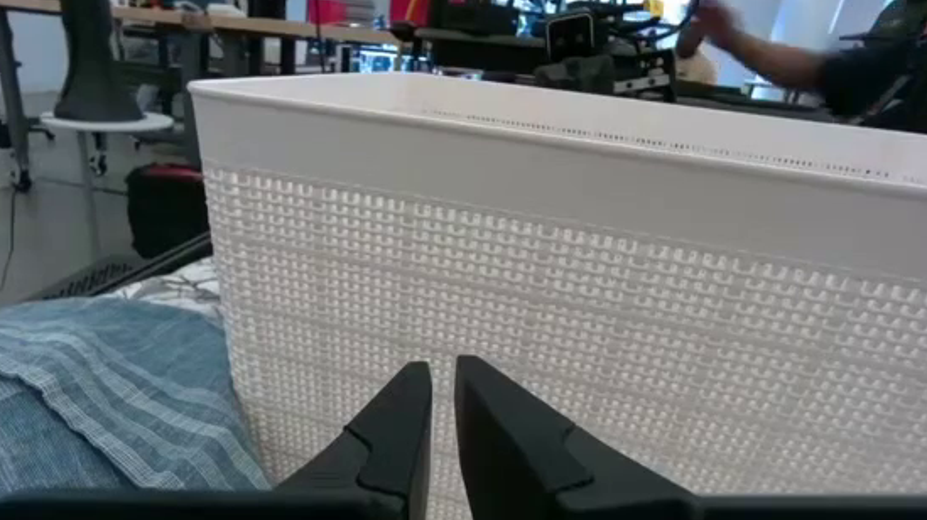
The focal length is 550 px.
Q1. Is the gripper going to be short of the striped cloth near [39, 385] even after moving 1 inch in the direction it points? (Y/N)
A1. Y

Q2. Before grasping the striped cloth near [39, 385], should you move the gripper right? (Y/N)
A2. N

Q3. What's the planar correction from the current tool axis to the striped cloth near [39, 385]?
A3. left by 12.8 cm, down by 3.5 cm

